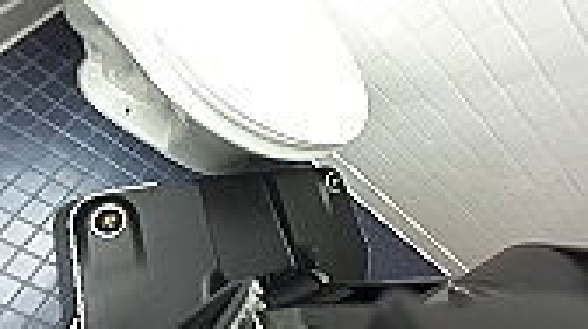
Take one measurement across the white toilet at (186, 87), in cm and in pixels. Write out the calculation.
Real size ≈ 71.1 cm
Endpoints: (82, 87), (362, 87)
Size in pixels = 362 - 82 = 280 px
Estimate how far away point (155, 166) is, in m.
0.876
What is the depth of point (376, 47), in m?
0.764
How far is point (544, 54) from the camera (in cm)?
63.7
